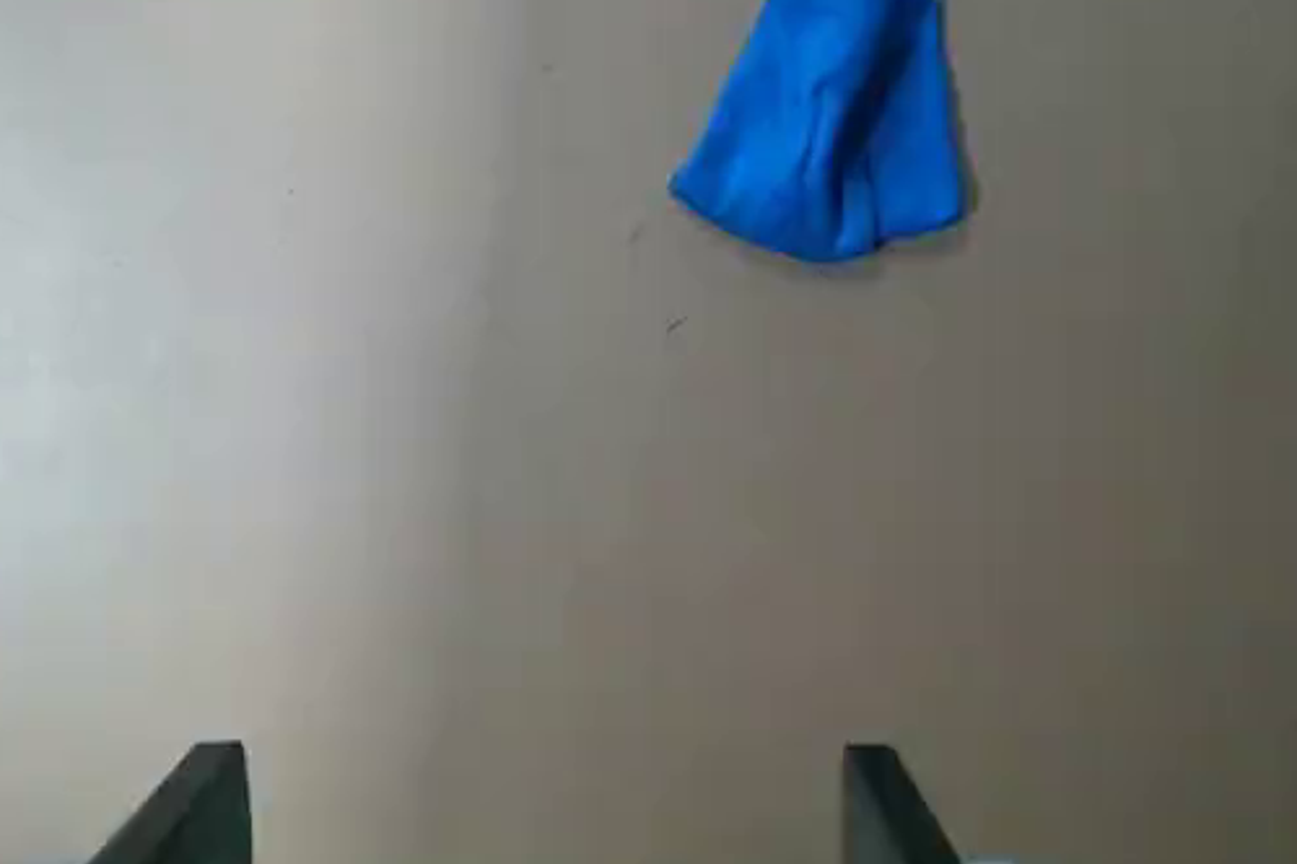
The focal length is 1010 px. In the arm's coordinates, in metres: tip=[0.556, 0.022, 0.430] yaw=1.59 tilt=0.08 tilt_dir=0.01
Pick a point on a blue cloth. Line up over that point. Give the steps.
Blue cloth: pixel (826, 156)
Going straight down, the gripper lands at: (595, 352)
Error right in the image ≈ 0.121 m
Error up in the image ≈ 0.107 m
Image right, in the arm's axes = (cos(yaw), sin(yaw)) = (cos(1.59), sin(1.59)) = (-0.019, 1.000)
Image up, in the arm's axes = (-sin(yaw), cos(yaw)) = (-1.000, -0.019)
Move = error right × image right + error up × image up = 0.121 × (-0.019, 1.000) + 0.107 × (-1.000, -0.019) = (-0.109, 0.119) m
New position = tip + move = (0.556, 0.022) + (-0.109, 0.119) = (0.447, 0.141) m
Distance to move = √((-0.109)² + 0.119²) = 0.161 m
Lined up before moving (within 0.02 m)? 0.161 ≥ 0.02, so no
